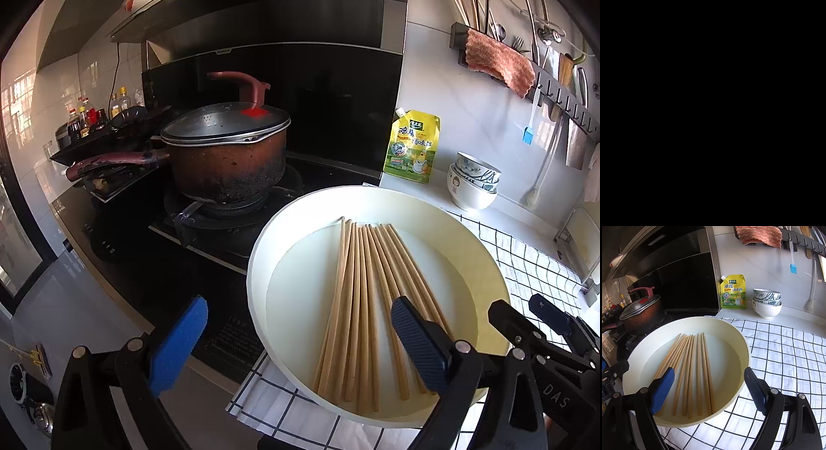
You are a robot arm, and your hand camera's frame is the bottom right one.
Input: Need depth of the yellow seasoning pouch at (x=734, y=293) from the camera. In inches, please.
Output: The depth is 19.0 in.
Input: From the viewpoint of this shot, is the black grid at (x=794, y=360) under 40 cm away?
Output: Yes
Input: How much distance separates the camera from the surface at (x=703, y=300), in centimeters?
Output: The surface at (x=703, y=300) sits about 51.1 cm away.
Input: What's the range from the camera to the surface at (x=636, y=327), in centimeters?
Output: The depth is 29.9 cm.
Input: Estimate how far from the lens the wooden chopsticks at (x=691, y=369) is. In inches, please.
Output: 9.1 in, roughly.
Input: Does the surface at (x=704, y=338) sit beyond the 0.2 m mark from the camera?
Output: Yes
